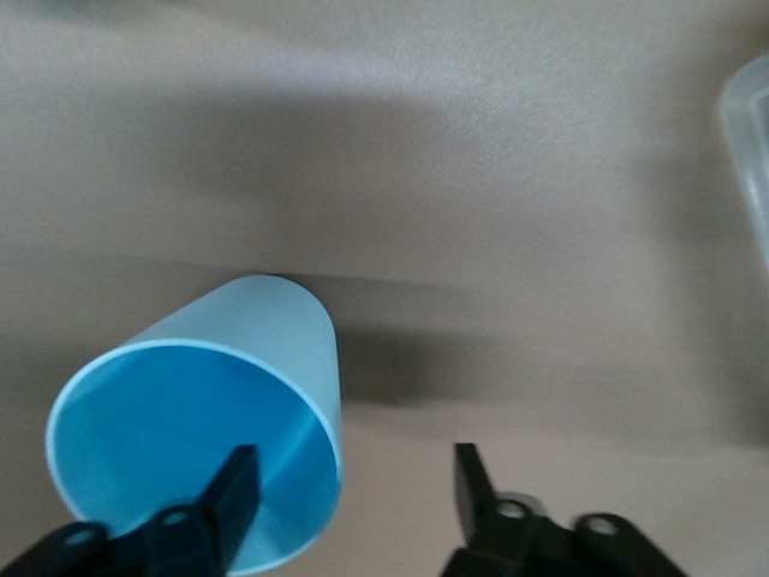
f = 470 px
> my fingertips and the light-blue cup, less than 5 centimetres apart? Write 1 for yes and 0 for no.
0
